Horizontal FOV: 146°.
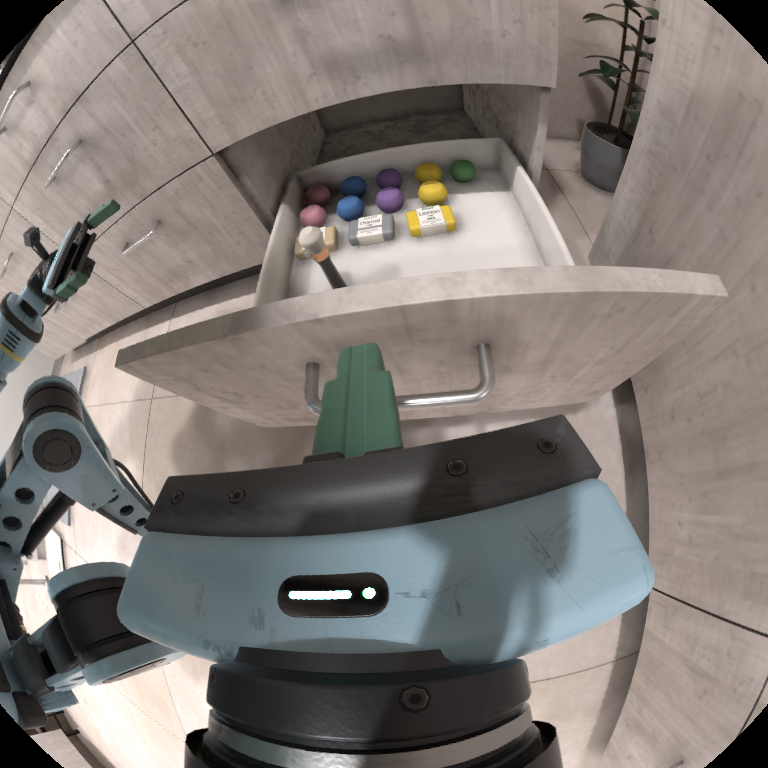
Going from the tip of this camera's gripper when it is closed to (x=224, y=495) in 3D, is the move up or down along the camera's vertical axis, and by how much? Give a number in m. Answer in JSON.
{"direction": "down", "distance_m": 0.038}

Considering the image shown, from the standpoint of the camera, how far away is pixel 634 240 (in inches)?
11.01

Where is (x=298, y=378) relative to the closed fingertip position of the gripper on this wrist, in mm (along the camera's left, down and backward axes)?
(60, 7, -90)

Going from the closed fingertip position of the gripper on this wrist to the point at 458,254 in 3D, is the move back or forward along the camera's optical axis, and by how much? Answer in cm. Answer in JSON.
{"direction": "forward", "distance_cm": 28.4}

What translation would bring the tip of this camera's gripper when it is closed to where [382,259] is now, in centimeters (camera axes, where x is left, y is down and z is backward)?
(-0.8, -19.2, -31.2)

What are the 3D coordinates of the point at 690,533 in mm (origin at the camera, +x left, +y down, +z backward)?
(-361, 176, -189)

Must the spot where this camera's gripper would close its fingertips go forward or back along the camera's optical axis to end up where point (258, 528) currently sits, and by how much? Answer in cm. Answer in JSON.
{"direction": "back", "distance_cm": 9.8}

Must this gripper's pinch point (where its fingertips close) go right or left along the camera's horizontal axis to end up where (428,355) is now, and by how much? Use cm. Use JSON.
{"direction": "right", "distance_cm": 4.1}

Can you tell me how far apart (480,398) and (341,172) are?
0.59 m

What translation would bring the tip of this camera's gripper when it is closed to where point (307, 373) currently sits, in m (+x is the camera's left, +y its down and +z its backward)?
(0.043, 0.004, -0.056)

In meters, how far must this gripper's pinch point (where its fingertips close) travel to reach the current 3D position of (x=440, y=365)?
0.09

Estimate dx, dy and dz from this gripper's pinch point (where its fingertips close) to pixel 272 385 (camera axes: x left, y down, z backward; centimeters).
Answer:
(8.9, 1.3, -10.5)

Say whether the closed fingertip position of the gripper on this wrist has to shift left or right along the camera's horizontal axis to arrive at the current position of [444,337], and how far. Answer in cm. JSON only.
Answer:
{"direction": "right", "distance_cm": 4.8}

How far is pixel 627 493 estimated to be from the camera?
0.38 meters

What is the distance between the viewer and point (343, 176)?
0.53 metres

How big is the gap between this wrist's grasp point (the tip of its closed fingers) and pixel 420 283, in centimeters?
5.0

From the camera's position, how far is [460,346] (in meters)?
0.19

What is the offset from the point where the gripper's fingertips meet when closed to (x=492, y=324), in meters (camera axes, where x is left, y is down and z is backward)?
(-0.073, -0.023, -0.012)

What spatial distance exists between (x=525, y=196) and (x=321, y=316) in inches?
18.04

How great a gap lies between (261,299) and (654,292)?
0.45 m
